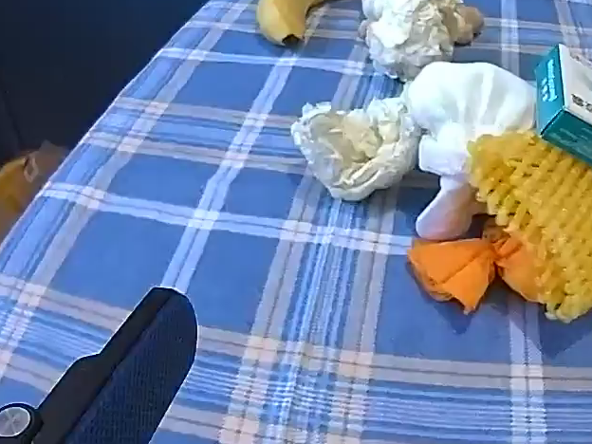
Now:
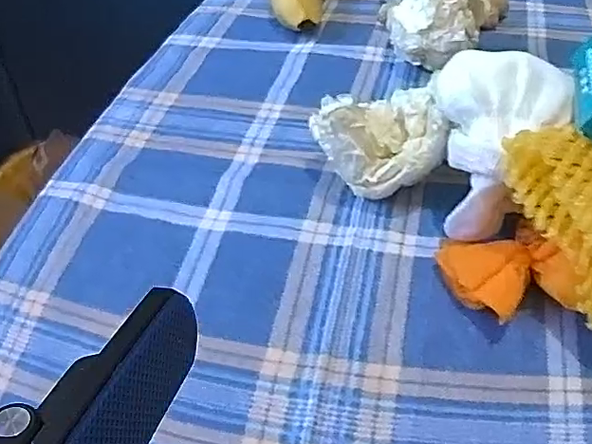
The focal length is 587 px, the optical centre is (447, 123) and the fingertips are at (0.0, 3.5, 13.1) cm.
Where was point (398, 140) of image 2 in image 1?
[373, 145]
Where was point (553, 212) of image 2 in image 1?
[514, 209]
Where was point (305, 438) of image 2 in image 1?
[283, 418]
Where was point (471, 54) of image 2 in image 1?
[440, 66]
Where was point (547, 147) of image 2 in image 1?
[508, 149]
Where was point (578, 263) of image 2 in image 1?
[537, 256]
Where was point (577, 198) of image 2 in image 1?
[535, 196]
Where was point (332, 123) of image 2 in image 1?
[312, 129]
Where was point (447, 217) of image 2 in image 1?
[418, 217]
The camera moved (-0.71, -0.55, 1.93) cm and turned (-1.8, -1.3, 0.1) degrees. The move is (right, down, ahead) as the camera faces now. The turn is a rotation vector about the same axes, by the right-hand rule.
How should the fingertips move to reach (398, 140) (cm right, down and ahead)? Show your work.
Match in image 1: (373, 145)
Lens distortion: small
Corrected for the turn = (373, 145) rotated by (1.8, 1.3, -0.1) degrees = (387, 127)
Shift in y = 127 − 140 = -13 px
Pixels from centre = 127 − 123 = 4 px
Depth = (focal length × move down − pixels from centre × move ahead) / shift = (587 × (-0.55) − 4 × 1.93) / (-13) = (-322.85 − 7.72) / (-13) = -330.57 / (-13) = 25.4 cm
Right of the camera = (x − centre x) × depth / focal length = (398 − 447) × 25.4 / 587 = -2.1 cm
Down from the camera = (y − centre y) × depth / focal length = (140 − 123) × 25.4 / 587 = 0.7 cm
From the fingertips = (right, down, depth) − fingertips = (-2.1, 0.7, 25.4) − (0.0, 3.5, 13.1) = (-2.1, -2.8, 12.3) cm
Between the fingers? no
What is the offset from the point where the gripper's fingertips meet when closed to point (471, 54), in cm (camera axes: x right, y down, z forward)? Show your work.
Match in image 1: (440, 66)
Lens distortion: small
Corrected for the turn = (440, 66) rotated by (1.8, 1.3, -0.1) degrees = (453, 47)
Shift in x = 453 − 471 = -18 px
Pixels from centre = 453 − 447 = 6 px
Depth = (focal length × move right − pixels from centre × move ahead) / shift = (587 × (-0.71) − 6 × 1.93) / (-18) = (-416.77 − 11.58) / (-18) = -428.35 / (-18) = 23.8 cm
Right of the camera = (x − centre x) × depth / focal length = (471 − 447) × 23.8 / 587 = 1.0 cm
Down from the camera = (y − centre y) × depth / focal length = (54 − 123) × 23.8 / 587 = -2.8 cm
From the fingertips = (right, down, depth) − fingertips = (1.0, -2.8, 23.8) − (0.0, 3.5, 13.1) = (1.0, -6.3, 10.7) cm
Between the fingers? no
